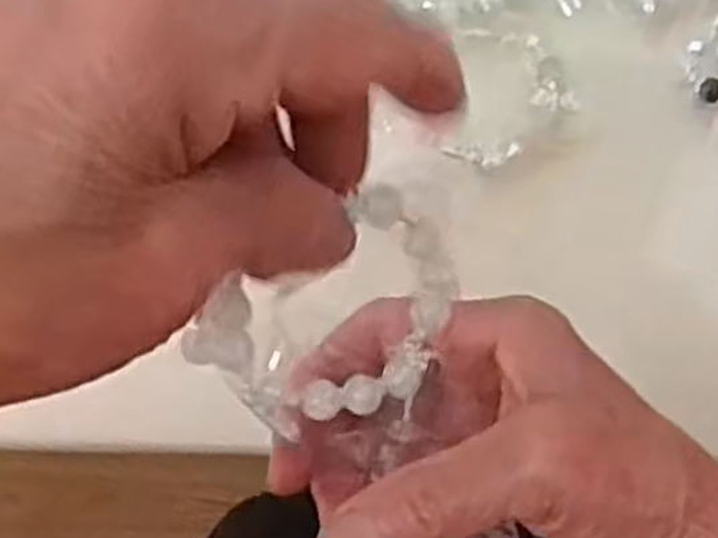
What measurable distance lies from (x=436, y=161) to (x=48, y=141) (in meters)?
0.233

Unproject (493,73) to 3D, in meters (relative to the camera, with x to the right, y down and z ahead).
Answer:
(0.052, -0.075, 0.385)

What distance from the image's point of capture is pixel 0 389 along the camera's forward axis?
156 millimetres

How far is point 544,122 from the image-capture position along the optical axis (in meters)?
0.380

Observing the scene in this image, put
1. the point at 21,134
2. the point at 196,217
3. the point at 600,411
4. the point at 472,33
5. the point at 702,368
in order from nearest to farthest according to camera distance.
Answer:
the point at 21,134 < the point at 196,217 < the point at 600,411 < the point at 702,368 < the point at 472,33

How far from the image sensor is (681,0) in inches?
15.46

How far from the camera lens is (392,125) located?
36.9 centimetres

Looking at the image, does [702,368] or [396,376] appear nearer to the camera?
[396,376]

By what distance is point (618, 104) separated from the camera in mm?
383

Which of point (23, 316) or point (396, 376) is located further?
point (396, 376)

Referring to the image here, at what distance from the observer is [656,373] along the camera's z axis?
1.135ft

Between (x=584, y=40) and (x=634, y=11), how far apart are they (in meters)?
0.024

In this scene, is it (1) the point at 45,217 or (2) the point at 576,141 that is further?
(2) the point at 576,141

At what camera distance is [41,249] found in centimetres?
14.6

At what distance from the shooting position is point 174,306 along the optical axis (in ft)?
0.558

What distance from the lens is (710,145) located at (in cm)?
37.6

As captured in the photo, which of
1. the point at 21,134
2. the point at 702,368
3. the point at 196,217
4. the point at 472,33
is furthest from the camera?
the point at 472,33

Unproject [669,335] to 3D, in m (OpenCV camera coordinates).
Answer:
(0.112, 0.024, 0.353)

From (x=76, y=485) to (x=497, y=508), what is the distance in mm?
976

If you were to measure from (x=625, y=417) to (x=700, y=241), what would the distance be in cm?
14.4

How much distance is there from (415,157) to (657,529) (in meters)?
0.172

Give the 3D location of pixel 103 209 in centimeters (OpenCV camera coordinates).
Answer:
(-3.8, -0.9, 15.0)

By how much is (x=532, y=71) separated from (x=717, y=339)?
12.4 cm
